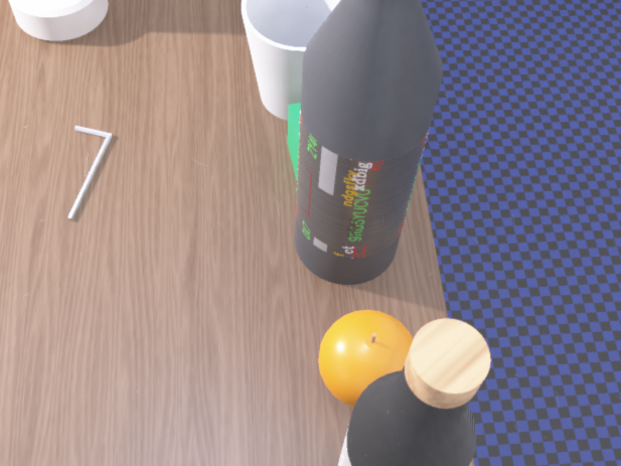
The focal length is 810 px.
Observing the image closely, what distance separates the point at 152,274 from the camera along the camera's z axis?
57.4 centimetres

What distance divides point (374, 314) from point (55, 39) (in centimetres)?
37.2

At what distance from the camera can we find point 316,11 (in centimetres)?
63.0

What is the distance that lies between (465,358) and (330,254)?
0.810 ft

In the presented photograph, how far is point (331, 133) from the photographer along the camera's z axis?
17.19 inches

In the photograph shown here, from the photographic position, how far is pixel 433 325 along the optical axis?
12.17 inches

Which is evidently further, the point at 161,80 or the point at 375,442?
the point at 161,80

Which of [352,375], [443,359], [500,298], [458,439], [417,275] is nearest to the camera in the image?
[443,359]

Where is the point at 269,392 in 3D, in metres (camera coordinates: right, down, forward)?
(-0.027, 0.105, 0.533)

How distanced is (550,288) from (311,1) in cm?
109.7

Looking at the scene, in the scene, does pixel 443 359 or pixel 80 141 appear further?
pixel 80 141

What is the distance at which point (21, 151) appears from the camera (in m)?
0.624

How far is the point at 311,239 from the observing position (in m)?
0.543

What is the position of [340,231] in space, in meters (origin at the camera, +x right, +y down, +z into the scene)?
(0.019, -0.001, 0.515)

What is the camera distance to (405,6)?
382 mm

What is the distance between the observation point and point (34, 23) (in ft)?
2.178

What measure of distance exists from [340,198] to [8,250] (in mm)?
256
